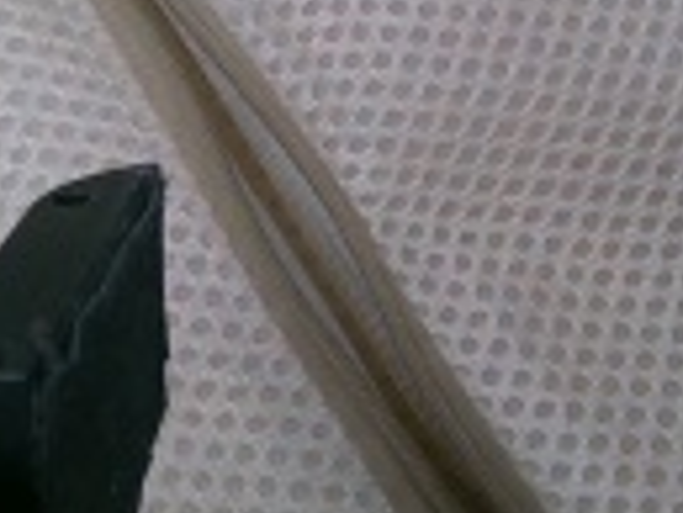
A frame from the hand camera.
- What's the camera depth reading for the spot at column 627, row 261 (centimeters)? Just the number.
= 15.1
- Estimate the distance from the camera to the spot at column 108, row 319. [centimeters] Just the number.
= 8.1
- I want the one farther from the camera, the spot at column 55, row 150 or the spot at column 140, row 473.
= spot at column 55, row 150
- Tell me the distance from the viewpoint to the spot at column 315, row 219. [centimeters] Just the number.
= 15.4
